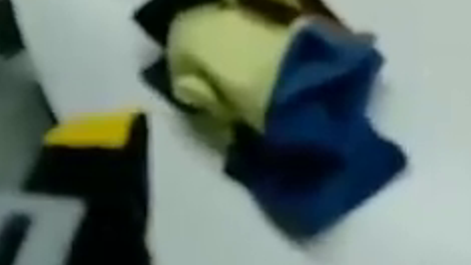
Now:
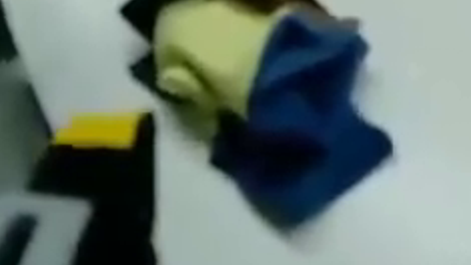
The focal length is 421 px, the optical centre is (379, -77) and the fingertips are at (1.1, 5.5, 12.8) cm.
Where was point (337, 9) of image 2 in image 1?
[352, 21]
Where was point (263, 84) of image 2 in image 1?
[280, 98]
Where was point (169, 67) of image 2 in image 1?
[183, 75]
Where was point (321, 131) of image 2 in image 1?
[337, 144]
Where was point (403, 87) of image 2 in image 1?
[416, 94]
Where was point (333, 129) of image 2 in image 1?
[349, 142]
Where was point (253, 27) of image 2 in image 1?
[270, 38]
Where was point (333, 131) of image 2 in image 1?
[349, 144]
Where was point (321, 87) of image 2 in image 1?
[338, 100]
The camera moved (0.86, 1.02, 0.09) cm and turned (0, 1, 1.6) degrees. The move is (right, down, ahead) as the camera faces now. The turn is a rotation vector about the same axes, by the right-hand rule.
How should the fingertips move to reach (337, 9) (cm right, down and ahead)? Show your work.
Match in image 1: (352, 21)
Lens distortion: too large to triangulate
Estimated depth ≈ 37.9 cm
Right of the camera = (x - centre x) × depth / focal length = (337 - 379) × 37.9 / 421 = -3.8 cm
Down from the camera = (y - centre y) × depth / focal length = (9 - (-77)) × 37.9 / 421 = 7.7 cm
Offset = (right, down, depth) - fingertips = (-3.8, 7.7, 37.9) - (1.1, 5.5, 12.8) = (-4.9, 2.2, 25.1) cm
Between the fingers? no
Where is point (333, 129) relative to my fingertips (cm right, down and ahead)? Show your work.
Match in image 1: (349, 142)
Lens distortion: too large to triangulate
Estimated depth ≈ 22.5 cm
Right of the camera ≈ -2.7 cm
Down from the camera ≈ 12.0 cm
Offset = (right, down, depth) - fingertips = (-2.7, 12.0, 22.5) - (1.1, 5.5, 12.8) = (-3.8, 6.5, 9.7) cm
Between the fingers? no
